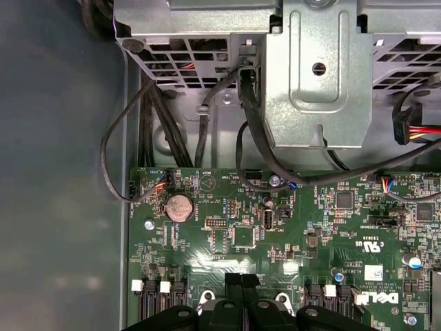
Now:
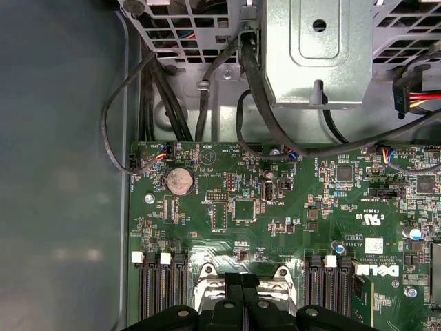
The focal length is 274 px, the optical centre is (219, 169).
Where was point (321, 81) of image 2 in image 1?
[321, 125]
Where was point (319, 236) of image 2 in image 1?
[318, 263]
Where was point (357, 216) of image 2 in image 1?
[357, 243]
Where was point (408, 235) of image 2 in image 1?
[407, 263]
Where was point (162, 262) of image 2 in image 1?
[161, 290]
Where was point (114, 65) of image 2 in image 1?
[113, 94]
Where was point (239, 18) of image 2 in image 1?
[238, 54]
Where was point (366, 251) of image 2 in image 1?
[366, 278]
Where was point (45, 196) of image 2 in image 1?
[45, 240]
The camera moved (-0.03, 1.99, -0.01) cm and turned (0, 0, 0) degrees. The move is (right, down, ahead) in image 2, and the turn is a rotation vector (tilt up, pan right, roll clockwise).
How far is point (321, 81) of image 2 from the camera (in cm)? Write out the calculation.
In image 1: (321, 125)
Lens distortion: small
Without the rotation = (321, 125) rotated by (0, 0, 0) degrees = (321, 125)
Parallax in y = 125 - 81 = 44 px
Pixels from centre = 125 - 169 = -44 px
Depth = (focal length · move down - pixels from centre · move ahead) / parallax = (274 · 1.99 - (-44) · (-0.01)) / 44 = (545.26 - 0.44) / 44 = 544.82 / 44 = 12.4 cm
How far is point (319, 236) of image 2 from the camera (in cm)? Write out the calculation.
In image 1: (318, 263)
Lens distortion: small
Without the rotation = (318, 263) rotated by (0, 0, 0) degrees = (318, 263)
Parallax in y = 263 - 236 = 27 px
Pixels from centre = 263 - 169 = 94 px
Depth = (focal length · move down - pixels from centre · move ahead) / parallax = (274 · 1.99 - 94 · (-0.01)) / 27 = (545.26 - (-0.94)) / 27 = 546.2 / 27 = 20.2 cm
